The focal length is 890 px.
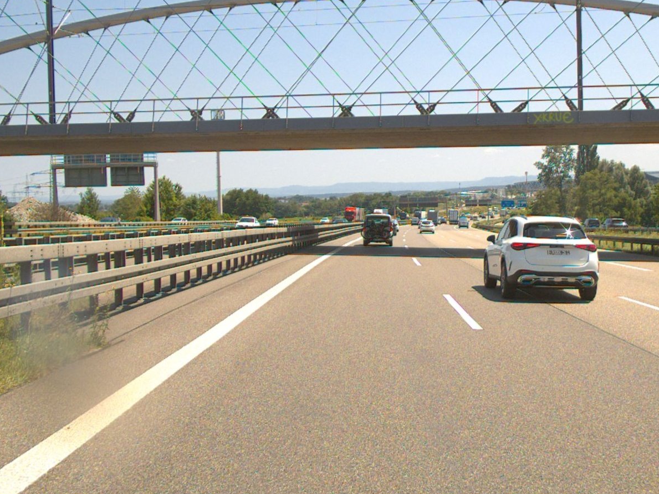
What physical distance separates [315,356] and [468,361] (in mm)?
1690

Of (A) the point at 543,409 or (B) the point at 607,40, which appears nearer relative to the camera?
(A) the point at 543,409

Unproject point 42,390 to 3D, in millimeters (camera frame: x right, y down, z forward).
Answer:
(-2543, 1211, 8202)

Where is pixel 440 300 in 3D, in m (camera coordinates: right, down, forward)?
(2.14, 0.98, 17.12)

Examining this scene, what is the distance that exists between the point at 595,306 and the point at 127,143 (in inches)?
1427

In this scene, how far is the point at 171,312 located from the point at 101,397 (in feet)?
22.6

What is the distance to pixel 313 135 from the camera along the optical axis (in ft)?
141

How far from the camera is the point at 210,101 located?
146 feet

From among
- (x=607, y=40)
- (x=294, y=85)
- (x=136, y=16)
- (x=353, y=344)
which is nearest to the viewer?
(x=353, y=344)

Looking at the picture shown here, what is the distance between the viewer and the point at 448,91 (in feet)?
133

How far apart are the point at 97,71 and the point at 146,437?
4186 centimetres

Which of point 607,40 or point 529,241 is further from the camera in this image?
point 607,40

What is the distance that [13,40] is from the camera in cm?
5706

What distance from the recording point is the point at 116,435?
254 inches

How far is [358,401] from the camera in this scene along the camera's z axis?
7664mm

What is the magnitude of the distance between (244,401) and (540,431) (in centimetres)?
250

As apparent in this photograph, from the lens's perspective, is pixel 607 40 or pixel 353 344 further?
pixel 607 40

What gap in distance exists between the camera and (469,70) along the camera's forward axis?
41.1 metres

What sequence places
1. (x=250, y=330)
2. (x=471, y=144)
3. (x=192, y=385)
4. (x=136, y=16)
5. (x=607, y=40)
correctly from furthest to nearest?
(x=136, y=16)
(x=471, y=144)
(x=607, y=40)
(x=250, y=330)
(x=192, y=385)

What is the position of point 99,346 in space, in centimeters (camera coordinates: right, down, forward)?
(-275, 114, 1103)

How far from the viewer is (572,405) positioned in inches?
291

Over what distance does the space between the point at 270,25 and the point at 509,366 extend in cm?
3589

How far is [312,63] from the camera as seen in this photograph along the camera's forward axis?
43.0m
